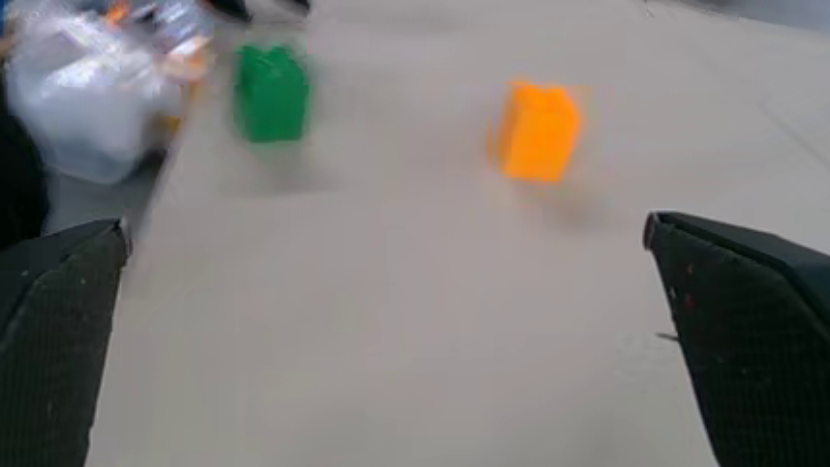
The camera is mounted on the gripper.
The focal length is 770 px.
* **the yellow-orange cube located at 539,130 measured width (centimetres):** 4.0
* **object width the green cube located at 267,93 (centimetres):** 4.0
